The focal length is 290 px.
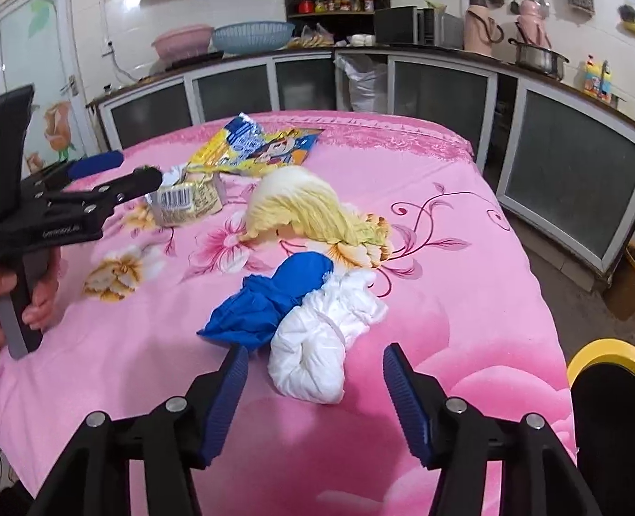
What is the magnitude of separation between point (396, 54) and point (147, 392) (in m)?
1.610

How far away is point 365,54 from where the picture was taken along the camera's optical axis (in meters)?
1.360

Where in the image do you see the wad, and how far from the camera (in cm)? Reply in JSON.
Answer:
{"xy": [306, 316], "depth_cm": 15.0}

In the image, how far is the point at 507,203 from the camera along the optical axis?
105.2cm

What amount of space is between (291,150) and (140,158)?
35.8 centimetres

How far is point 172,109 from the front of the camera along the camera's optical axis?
119.2cm

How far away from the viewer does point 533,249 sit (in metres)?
1.028

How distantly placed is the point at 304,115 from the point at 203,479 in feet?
2.183

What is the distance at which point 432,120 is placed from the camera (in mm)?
1241

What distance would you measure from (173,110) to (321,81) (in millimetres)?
924

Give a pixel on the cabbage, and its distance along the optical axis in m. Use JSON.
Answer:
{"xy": [311, 204], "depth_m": 0.243}

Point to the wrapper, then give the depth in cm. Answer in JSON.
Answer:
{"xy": [189, 199], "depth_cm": 27.5}

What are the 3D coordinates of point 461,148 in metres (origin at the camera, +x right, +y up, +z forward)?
(0.260, 0.202, 0.451)

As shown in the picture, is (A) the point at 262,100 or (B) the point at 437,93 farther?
(A) the point at 262,100

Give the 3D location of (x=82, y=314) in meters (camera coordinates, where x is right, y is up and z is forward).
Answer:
(-0.211, -0.048, 0.192)

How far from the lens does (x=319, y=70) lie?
5.033 feet

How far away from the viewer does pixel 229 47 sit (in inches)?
49.71

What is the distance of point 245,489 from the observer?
0.102m

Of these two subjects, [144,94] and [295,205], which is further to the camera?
[144,94]

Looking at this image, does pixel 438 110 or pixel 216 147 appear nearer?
pixel 216 147
